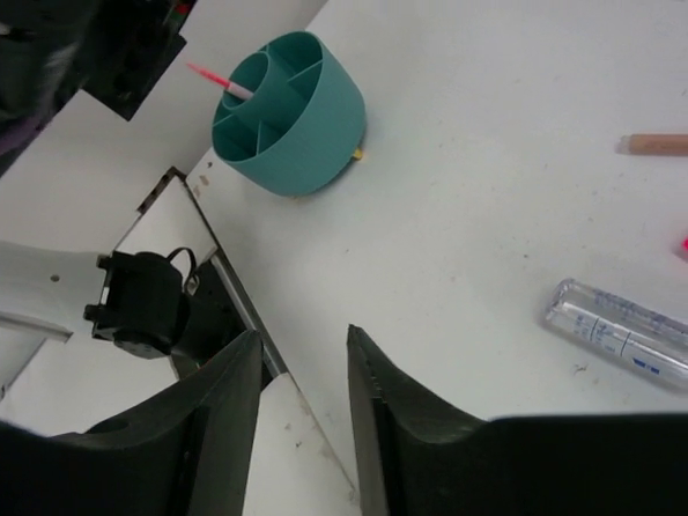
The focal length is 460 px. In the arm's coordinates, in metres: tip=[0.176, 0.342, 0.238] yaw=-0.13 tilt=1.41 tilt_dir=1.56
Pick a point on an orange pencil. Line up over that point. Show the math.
Orange pencil: at (656, 145)
Spot straight below the gripper: (503, 432)
Error right in the image ≈ 0.137 m
Error up in the image ≈ 0.164 m
Image right, in the arm's axes = (cos(yaw), sin(yaw)) = (cos(-0.13), sin(-0.13)) = (0.992, -0.130)
Image up, in the arm's axes = (-sin(yaw), cos(yaw)) = (0.130, 0.992)
Move = error right × image right + error up × image up = 0.137 × (0.992, -0.130) + 0.164 × (0.130, 0.992) = (0.157, 0.145) m
Goal = tip + move = (0.176, 0.342) + (0.157, 0.145) = (0.333, 0.487) m
Distance to move = √(0.157² + 0.145²) = 0.214 m
Already lined up (within 0.02 m)? 0.214 ≥ 0.02, so no
